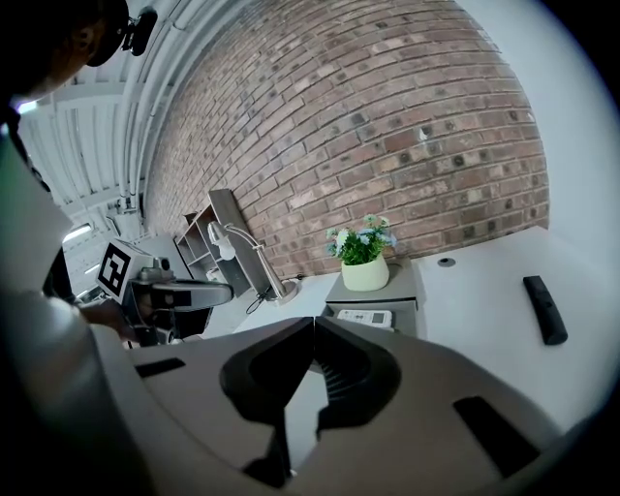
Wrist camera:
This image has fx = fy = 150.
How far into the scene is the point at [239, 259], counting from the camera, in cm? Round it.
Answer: 68 centimeters
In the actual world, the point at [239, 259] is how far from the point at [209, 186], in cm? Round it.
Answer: 54 centimeters
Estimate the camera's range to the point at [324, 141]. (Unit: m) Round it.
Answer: 0.45 meters
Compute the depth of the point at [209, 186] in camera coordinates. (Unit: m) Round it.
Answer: 0.78 meters
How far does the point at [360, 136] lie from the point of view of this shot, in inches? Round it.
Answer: 16 inches
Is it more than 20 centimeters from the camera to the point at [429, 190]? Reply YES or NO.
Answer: YES
